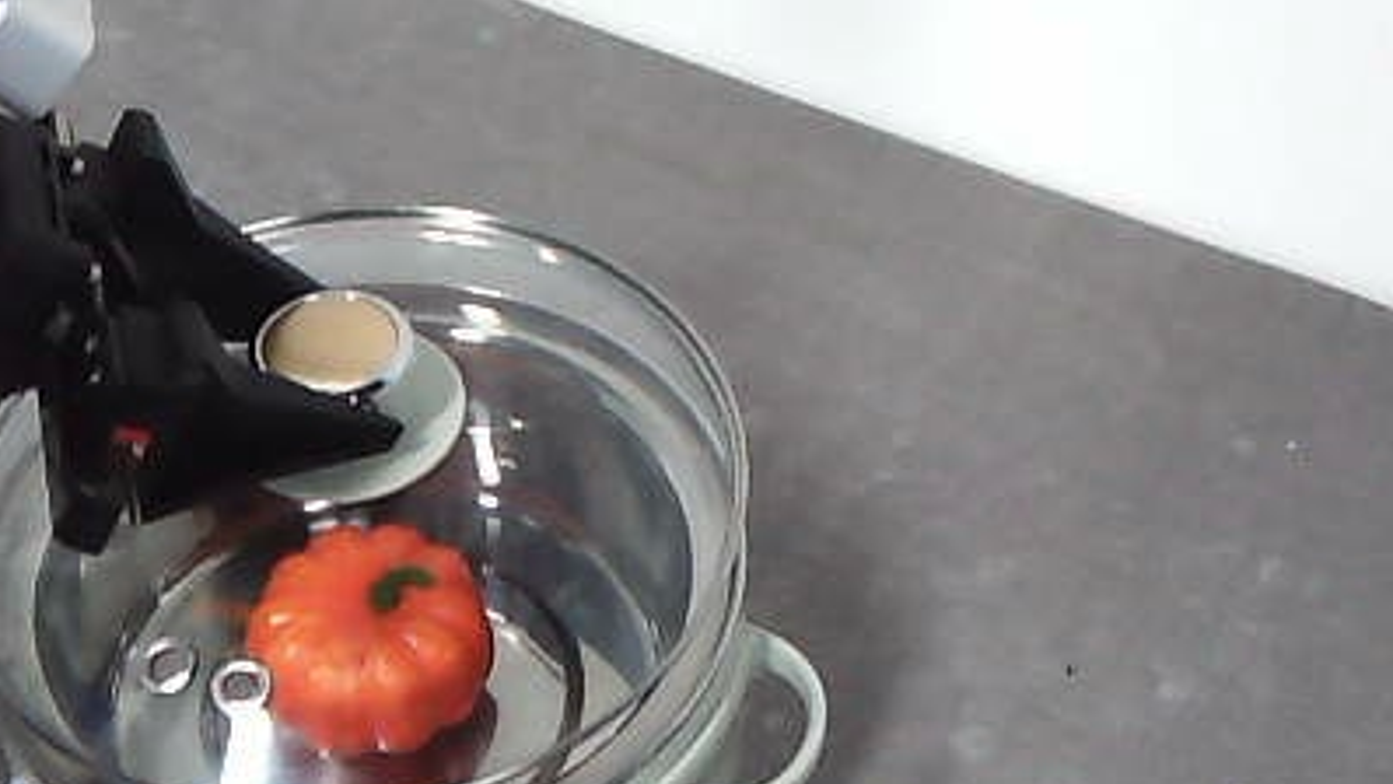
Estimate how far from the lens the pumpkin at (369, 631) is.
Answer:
19.9 inches
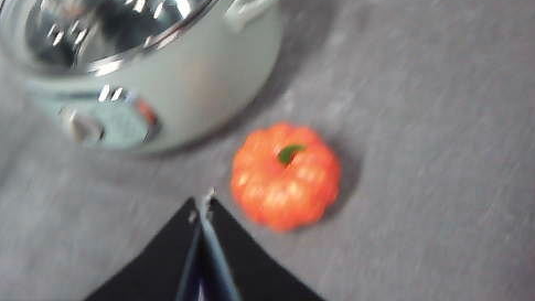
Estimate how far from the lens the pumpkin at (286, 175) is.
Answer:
14.0 inches
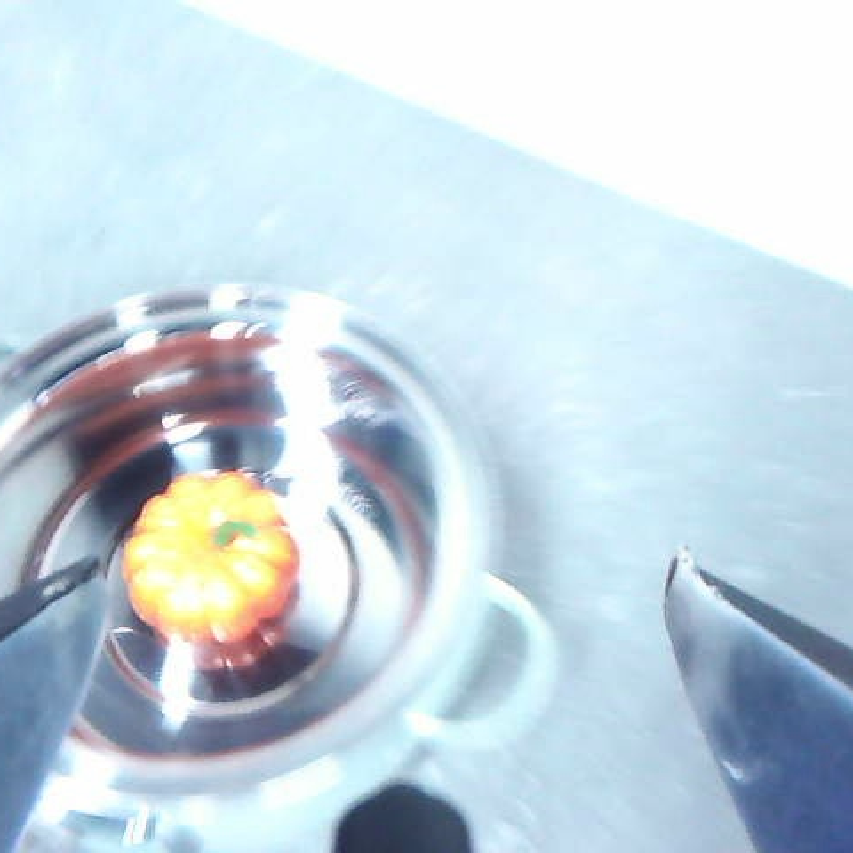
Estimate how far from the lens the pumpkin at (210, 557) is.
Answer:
13.9 inches
